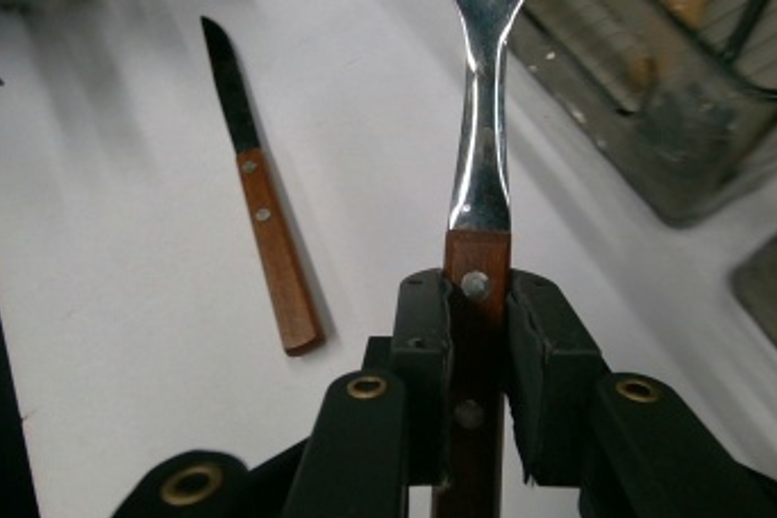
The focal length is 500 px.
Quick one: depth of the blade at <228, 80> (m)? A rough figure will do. ~0.25 m
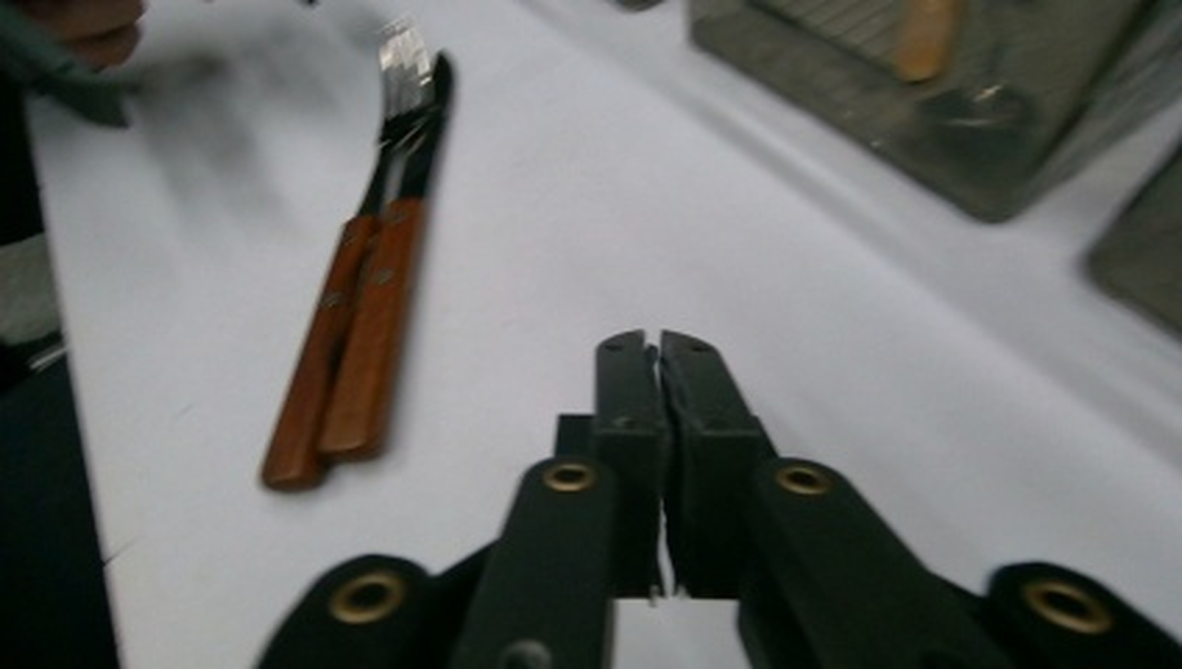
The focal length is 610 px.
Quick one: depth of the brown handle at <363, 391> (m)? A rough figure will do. ~0.17 m
